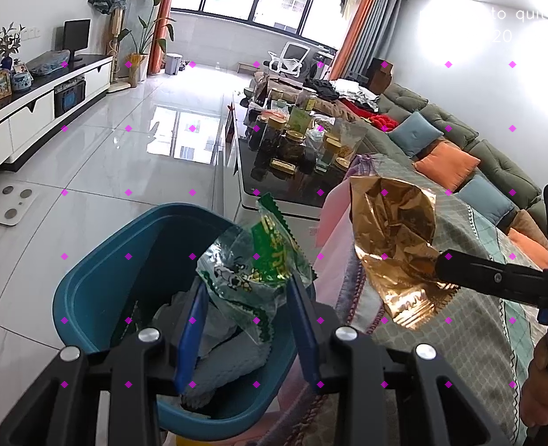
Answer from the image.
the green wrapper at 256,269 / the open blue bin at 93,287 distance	16.8 centimetres
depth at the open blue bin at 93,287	19.4 centimetres
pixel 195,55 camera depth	364.3 centimetres
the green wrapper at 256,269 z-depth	12.1 centimetres
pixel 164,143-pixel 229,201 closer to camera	pixel 229,201
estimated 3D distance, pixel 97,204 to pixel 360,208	124.5 centimetres
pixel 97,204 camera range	105.3 centimetres
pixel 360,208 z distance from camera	14.6 centimetres
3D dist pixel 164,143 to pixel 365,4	308.4 centimetres
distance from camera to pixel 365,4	248.0 centimetres
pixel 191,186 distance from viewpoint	137.7 centimetres
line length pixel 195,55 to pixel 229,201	386.5 centimetres
